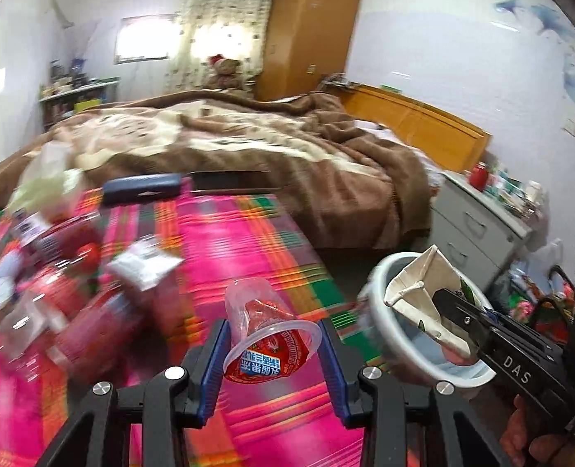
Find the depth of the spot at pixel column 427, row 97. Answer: About 1.221 metres.
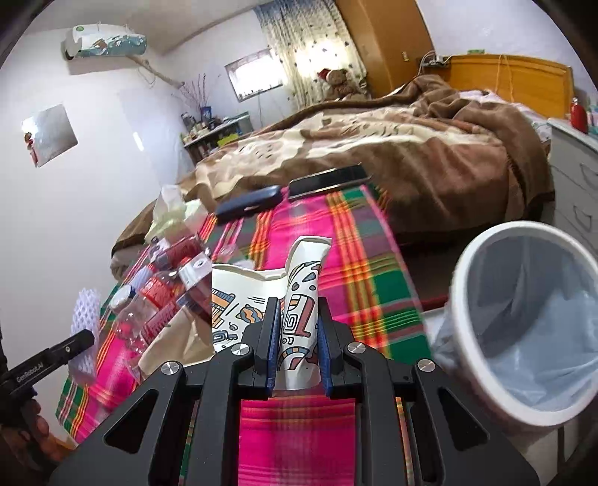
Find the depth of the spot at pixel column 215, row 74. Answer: About 1.991 metres.
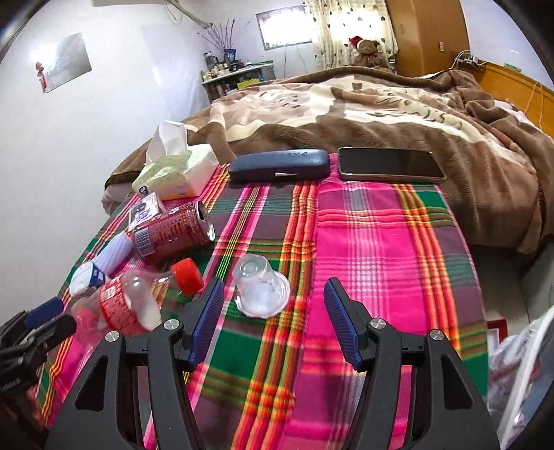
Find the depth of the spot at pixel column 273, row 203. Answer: About 0.256 metres.
